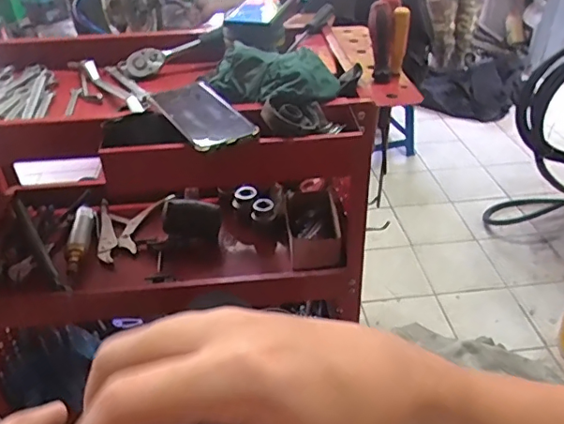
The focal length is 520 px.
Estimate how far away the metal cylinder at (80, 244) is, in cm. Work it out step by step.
Opposite edges: (89, 207), (69, 274)
True size across the line of sight ≈ 13.1 cm
Size in the image = √((89 − 69)² + (274 − 207)²) = 70 px
Depth = focal length × true size / size in the image = 520 × 13.1 / 70 = 97.3 cm
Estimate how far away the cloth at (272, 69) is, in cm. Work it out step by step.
Opposite edges: (205, 80), (336, 77)
True size across the line of sight ≈ 17.0 cm
Size in the image = √((336 − 205)² + (80 − 77)²) = 131 px
Depth = focal length × true size / size in the image = 520 × 17.0 / 131 = 67.5 cm
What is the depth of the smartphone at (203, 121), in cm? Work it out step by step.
Opposite edges: (147, 97), (259, 131)
True size across the line of sight ≈ 14.0 cm
Size in the image = √((259 − 147)² + (131 − 97)²) = 117 px
Depth = focal length × true size / size in the image = 520 × 14.0 / 117 = 62.2 cm
